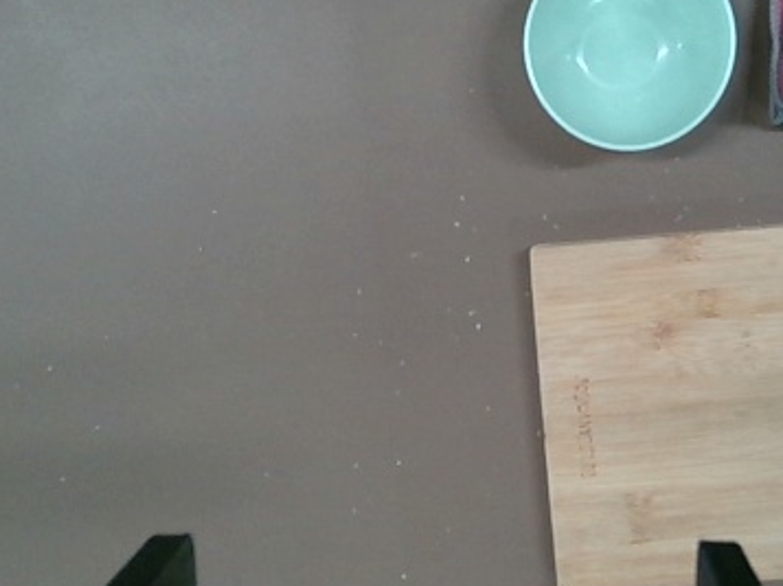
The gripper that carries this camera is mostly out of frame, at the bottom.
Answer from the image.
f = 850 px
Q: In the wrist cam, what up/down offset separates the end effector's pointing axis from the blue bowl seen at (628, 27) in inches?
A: up by 6.0 in
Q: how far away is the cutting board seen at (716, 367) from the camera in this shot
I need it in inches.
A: 21.4 in
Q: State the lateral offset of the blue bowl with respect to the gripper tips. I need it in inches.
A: right by 3.4 in
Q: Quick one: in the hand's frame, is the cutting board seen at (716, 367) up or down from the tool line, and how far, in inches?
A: down by 2.3 in
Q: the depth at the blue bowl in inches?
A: 20.1 in
